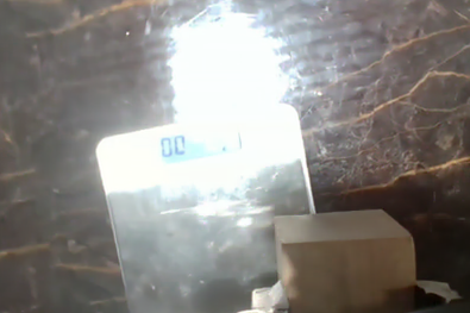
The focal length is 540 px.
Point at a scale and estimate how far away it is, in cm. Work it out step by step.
Position in the image: (202, 177)
Edges: (116, 242), (311, 201)
Size in pixels = √((311 − 116)² + (242 − 201)²) = 199 px
True size ≈ 10.4 cm
Distance from the camera = focal length × true size / size in pixels = 540 × 10.4 / 199 = 28.2 cm
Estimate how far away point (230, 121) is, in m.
0.28
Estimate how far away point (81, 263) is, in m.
0.29
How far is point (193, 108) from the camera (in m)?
0.28
